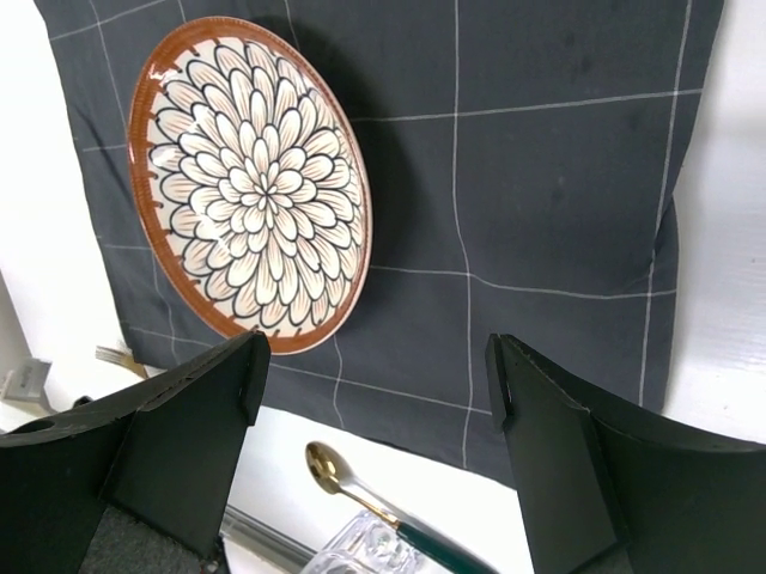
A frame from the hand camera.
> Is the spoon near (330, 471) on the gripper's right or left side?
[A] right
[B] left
[B] left
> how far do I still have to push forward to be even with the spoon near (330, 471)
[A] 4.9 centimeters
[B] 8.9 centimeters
[A] 4.9 centimeters
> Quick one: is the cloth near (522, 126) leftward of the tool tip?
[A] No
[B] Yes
[A] No
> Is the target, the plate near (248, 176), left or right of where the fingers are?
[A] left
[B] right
[A] left
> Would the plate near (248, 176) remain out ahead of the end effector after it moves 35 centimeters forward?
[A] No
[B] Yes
[A] No
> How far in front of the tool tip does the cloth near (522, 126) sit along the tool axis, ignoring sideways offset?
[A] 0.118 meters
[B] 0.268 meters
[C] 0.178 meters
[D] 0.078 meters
[A] 0.118 meters
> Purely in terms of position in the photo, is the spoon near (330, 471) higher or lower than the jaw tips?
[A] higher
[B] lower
[B] lower
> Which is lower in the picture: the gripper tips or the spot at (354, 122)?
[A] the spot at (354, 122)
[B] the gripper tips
[B] the gripper tips
